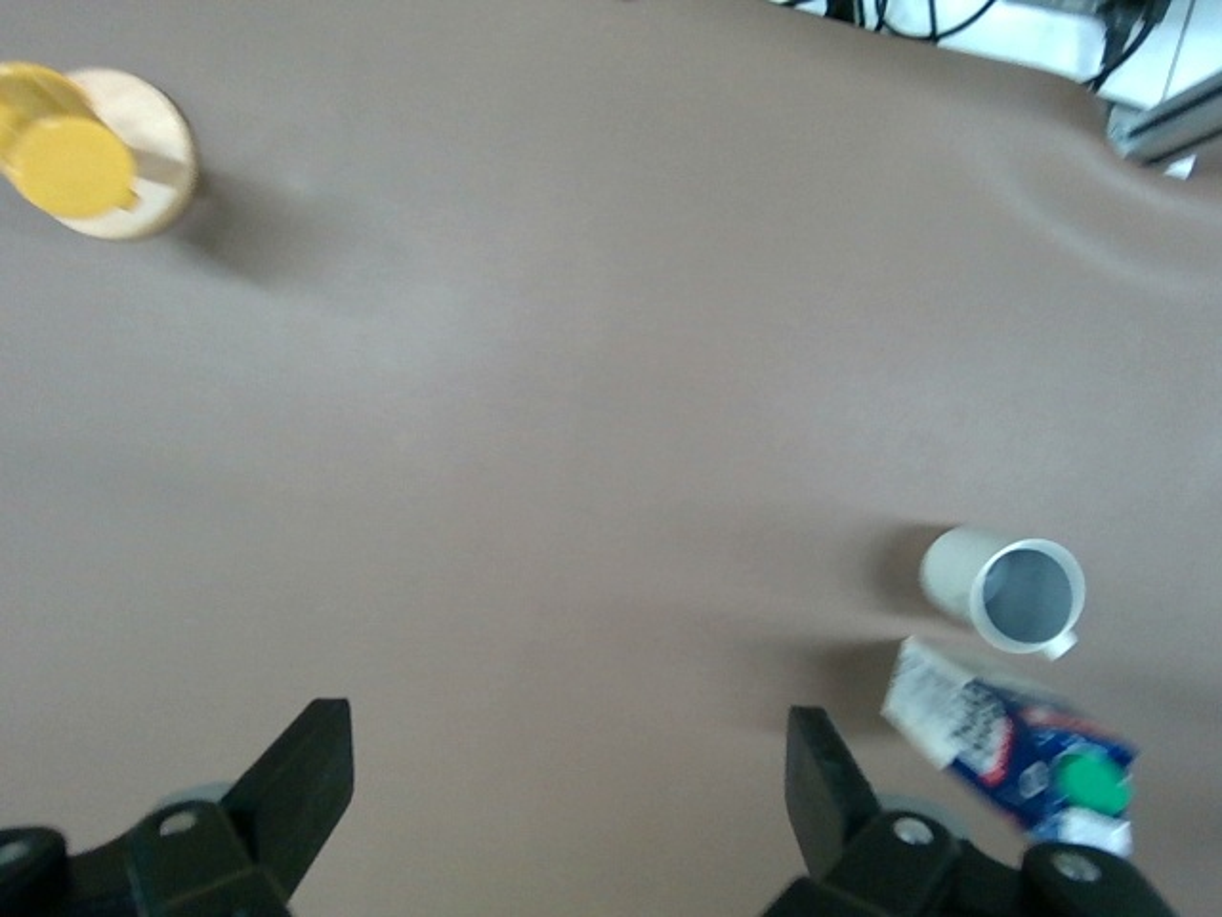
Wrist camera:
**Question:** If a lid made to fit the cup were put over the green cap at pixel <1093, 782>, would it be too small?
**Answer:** No.

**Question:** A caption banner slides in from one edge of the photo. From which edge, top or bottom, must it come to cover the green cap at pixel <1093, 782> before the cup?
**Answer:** Bottom.

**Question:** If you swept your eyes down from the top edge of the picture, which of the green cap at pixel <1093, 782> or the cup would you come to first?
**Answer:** The cup.

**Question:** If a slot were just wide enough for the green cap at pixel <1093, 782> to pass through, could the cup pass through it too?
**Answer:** No.

